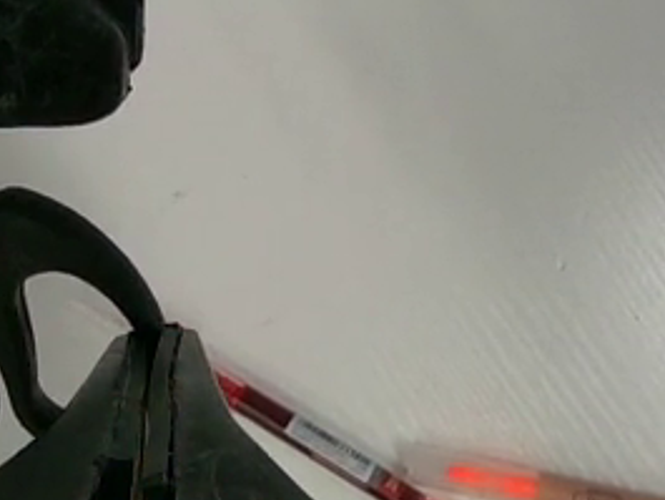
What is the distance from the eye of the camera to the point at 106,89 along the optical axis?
11.1 cm

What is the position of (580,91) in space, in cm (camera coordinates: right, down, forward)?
(7.5, -4.9, 31.7)

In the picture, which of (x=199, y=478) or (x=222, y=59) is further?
(x=222, y=59)

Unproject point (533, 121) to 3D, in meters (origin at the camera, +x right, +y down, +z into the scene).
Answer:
(0.061, -0.040, 0.318)

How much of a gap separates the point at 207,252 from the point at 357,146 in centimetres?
6.0

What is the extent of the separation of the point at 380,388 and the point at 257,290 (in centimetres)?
5.0

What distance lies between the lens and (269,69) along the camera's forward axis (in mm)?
327

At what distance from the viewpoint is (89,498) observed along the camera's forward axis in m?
0.084

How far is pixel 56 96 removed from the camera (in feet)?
0.359

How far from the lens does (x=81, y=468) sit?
91 mm

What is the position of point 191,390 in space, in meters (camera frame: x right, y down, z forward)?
(-0.017, 0.016, 0.115)

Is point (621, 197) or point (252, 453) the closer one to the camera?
point (252, 453)

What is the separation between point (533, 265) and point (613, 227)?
2.6 cm

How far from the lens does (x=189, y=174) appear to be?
0.328m

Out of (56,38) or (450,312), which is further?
(450,312)

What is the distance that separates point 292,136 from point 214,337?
0.231 feet

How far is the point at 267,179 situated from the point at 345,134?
0.029 meters

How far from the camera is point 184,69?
0.330 metres

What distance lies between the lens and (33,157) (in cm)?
33.4

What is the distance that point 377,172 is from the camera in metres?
0.322

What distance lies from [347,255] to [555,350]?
69 millimetres
